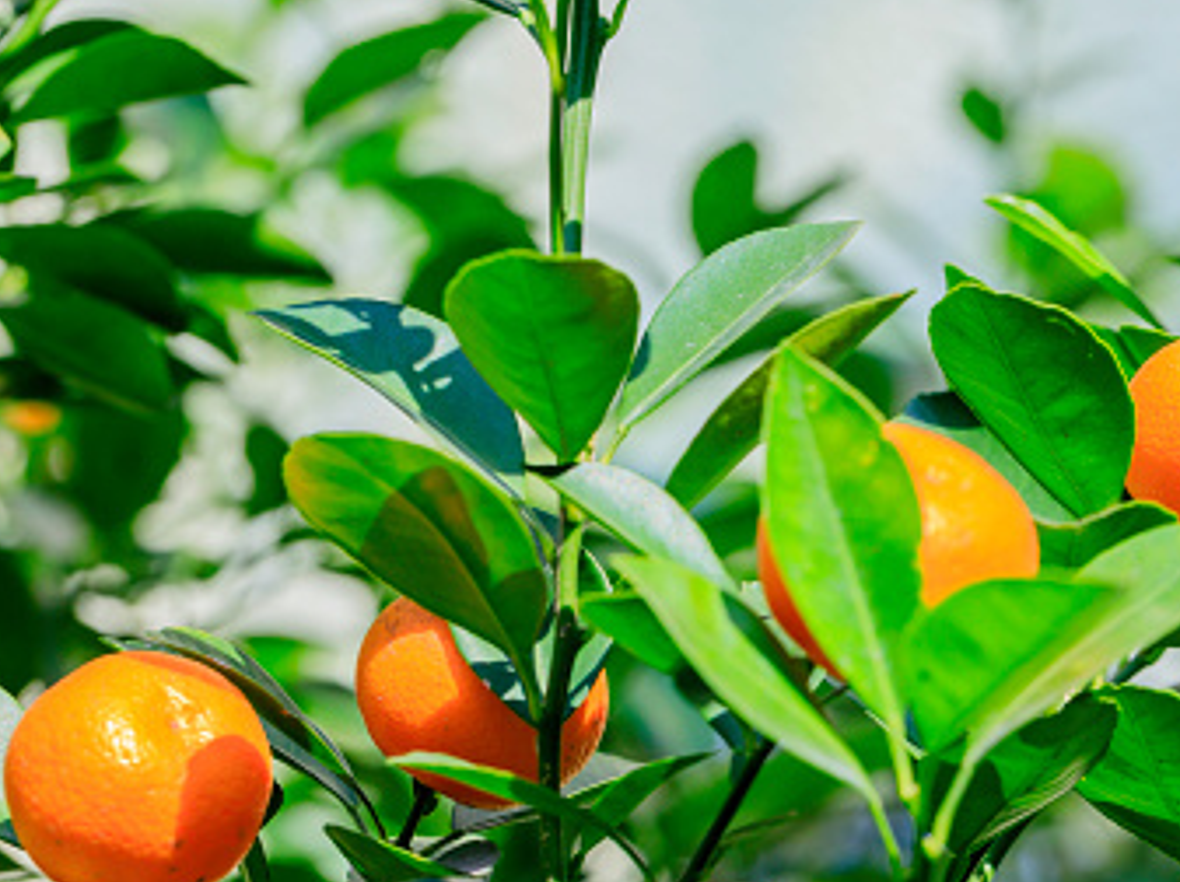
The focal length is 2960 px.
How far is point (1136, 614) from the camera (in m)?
0.390
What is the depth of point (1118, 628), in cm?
38.9
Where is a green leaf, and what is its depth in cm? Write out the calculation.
Location: (842, 526)
Edges: (796, 351), (891, 722)
Size in the image = sqrt((891 - 796)^2 + (722 - 351)^2) = 383 px
Actual size: about 5.3 cm
Distance = focal length * actual size / size in the image = 2960 * 5.3 / 383 = 41.0 cm
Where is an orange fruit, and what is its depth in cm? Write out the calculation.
Location: (947, 530)
Edges: (772, 607), (1017, 491)
Size in the image = sqrt((1017 - 772)^2 + (607 - 491)^2) = 271 px
Actual size: about 4.0 cm
Distance = focal length * actual size / size in the image = 2960 * 4.0 / 271 = 43.7 cm
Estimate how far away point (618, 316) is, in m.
0.440
